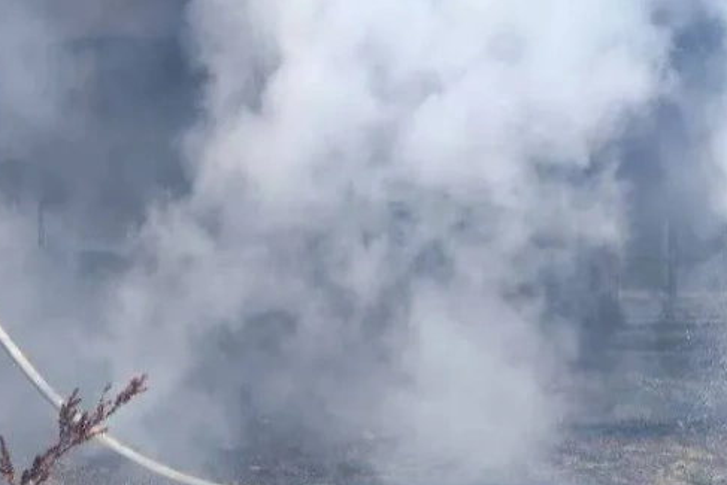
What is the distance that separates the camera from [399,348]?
7828 millimetres

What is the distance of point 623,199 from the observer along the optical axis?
872cm

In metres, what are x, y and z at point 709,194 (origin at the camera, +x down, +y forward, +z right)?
(-0.38, 8.74, 2.60)

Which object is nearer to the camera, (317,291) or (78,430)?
(78,430)

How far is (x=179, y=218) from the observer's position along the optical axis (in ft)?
24.6

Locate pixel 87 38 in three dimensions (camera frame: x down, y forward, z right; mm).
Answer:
(-1438, 7444, -1940)

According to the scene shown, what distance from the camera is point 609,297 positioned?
8.83m

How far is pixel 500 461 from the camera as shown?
22.6 feet

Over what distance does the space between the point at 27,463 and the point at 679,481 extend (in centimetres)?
378

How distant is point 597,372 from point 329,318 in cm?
226

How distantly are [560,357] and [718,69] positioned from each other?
242cm

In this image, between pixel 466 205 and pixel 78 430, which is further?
pixel 466 205

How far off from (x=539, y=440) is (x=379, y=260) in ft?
5.20

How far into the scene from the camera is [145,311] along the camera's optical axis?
298 inches

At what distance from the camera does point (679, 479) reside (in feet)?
21.9

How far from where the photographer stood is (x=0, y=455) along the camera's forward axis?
163 inches

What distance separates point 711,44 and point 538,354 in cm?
261

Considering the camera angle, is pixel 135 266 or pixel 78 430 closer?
pixel 78 430

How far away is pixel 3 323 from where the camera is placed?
26.1 feet

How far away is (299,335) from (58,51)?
268cm

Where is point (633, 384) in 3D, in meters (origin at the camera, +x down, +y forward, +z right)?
(1.06, 8.70, 2.01)
